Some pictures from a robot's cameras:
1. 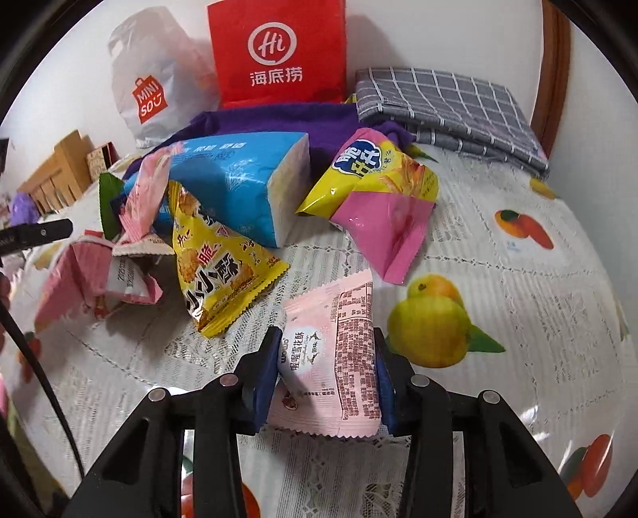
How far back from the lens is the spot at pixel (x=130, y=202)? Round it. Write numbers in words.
thirteen centimetres
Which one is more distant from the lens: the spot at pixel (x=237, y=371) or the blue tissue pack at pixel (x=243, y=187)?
the blue tissue pack at pixel (x=243, y=187)
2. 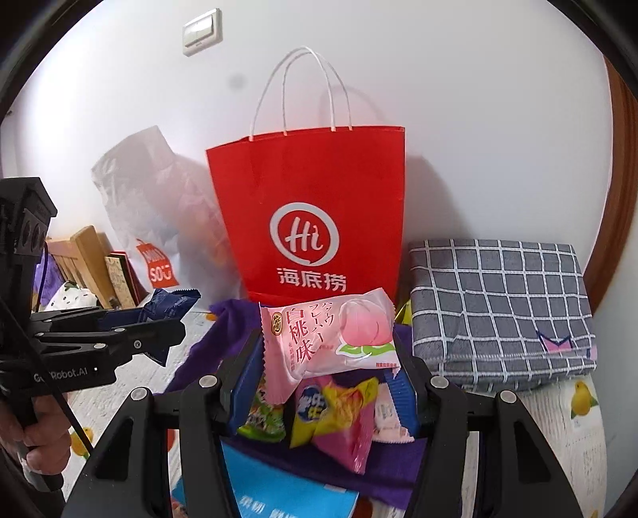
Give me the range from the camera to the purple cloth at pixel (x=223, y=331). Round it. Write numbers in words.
thirty-four centimetres
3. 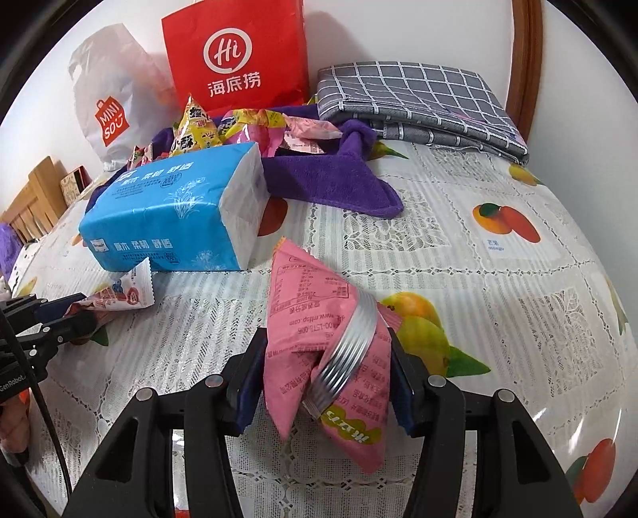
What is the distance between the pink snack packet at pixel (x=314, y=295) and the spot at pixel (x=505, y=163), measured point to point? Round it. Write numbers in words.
thirty-eight centimetres
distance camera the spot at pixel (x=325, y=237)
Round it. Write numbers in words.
eighteen centimetres
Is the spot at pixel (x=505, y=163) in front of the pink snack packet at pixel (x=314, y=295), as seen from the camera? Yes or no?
no
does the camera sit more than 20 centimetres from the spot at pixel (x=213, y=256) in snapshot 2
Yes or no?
yes
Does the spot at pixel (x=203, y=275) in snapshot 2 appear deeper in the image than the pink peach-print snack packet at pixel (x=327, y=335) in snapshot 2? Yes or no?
yes
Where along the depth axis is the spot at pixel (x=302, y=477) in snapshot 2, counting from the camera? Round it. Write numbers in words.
fifteen centimetres
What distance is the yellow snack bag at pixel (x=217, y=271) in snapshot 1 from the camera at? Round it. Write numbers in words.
thirteen centimetres
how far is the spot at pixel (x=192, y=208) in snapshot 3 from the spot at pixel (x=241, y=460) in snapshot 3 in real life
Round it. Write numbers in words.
thirteen centimetres
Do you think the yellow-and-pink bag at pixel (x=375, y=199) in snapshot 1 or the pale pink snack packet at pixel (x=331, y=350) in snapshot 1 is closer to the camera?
the pale pink snack packet
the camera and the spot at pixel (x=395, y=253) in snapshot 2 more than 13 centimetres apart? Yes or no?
yes
